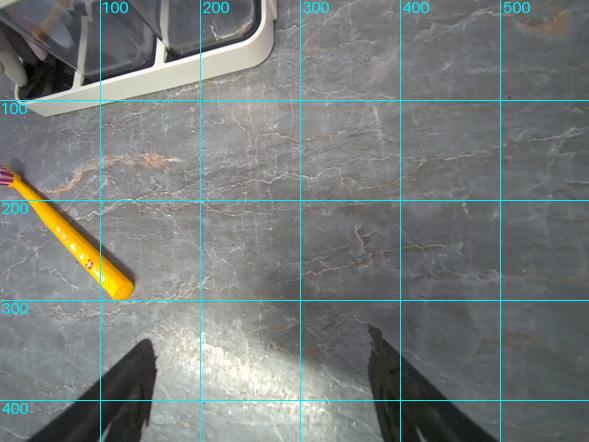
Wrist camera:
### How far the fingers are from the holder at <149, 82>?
0.188 metres.

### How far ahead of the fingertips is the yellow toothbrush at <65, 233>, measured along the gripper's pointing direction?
0.100 metres.

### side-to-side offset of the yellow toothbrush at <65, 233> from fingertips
0.151 metres left.

